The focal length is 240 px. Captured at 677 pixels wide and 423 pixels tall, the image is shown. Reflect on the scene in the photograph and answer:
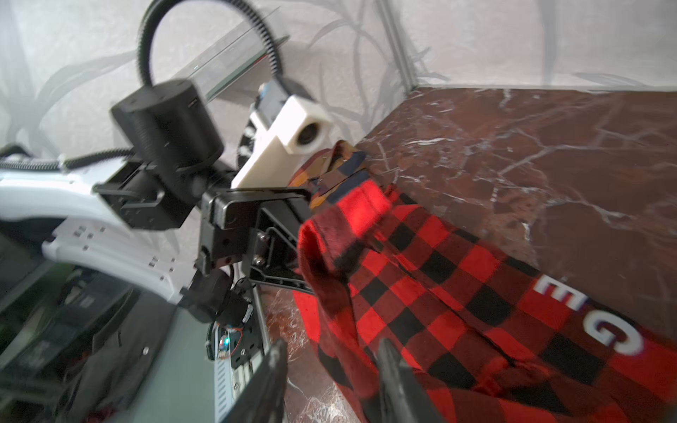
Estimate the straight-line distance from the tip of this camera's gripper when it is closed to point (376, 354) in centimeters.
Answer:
27.3

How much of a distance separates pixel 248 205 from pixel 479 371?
0.269m

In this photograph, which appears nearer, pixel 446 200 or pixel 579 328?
pixel 579 328

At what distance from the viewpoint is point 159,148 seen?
0.185m

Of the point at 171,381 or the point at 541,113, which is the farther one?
the point at 171,381

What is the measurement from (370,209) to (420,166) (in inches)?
17.59

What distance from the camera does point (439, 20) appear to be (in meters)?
0.597

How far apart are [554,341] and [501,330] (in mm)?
44

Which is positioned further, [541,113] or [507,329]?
[541,113]

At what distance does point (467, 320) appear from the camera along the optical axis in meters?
0.281

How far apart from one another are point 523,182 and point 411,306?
0.256 metres

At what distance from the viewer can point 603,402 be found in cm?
19.8

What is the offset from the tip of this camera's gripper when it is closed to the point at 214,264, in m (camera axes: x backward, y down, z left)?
(-0.093, -0.012, 0.089)

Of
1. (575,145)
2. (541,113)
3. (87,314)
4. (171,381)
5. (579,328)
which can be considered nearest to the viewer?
(579,328)

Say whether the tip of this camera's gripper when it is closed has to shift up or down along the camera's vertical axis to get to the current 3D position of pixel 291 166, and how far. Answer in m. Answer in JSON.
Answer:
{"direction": "up", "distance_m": 0.086}

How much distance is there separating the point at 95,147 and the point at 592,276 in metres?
0.927

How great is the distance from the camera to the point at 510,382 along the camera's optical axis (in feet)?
0.707

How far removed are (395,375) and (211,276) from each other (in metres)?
0.454

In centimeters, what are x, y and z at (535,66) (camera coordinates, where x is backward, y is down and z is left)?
(-49.4, -28.5, -42.7)

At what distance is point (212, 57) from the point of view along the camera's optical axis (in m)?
0.584

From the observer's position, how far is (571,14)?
1.327ft

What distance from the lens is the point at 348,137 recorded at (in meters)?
0.816

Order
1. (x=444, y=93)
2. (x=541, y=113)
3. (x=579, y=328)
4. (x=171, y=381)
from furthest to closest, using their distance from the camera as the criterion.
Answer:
(x=444, y=93)
(x=171, y=381)
(x=541, y=113)
(x=579, y=328)

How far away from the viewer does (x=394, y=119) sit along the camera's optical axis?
70.9 cm

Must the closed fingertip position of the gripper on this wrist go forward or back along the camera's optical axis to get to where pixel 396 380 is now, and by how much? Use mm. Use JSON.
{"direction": "back", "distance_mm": 24}

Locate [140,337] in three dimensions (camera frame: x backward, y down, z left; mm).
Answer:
(-618, 301, 492)

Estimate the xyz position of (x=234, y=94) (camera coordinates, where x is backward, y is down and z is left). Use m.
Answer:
(-0.637, -0.296, 0.254)
